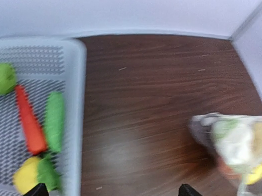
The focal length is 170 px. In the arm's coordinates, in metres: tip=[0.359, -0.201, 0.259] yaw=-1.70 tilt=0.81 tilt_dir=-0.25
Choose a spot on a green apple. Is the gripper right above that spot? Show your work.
Green apple: pixel (0, 79)
Going straight down, the gripper lands at: (96, 178)
Error right in the picture ~ -0.218 m
Error up in the picture ~ 0.182 m
Picture right, in the arm's axes = (cos(yaw), sin(yaw)) = (cos(-1.70), sin(-1.70)) = (-0.129, -0.992)
Picture up, in the arm's axes = (-sin(yaw), cos(yaw)) = (0.992, -0.129)
Move = error right * picture right + error up * picture up = -0.218 * (-0.129, -0.992) + 0.182 * (0.992, -0.129) = (0.209, 0.193) m
Target = tip + move = (0.359, -0.201) + (0.209, 0.193) = (0.568, -0.008) m
Length of the move = sqrt(0.209**2 + 0.193**2) = 0.284 m
Lined up (within 0.02 m)? 0.284 >= 0.02, so no
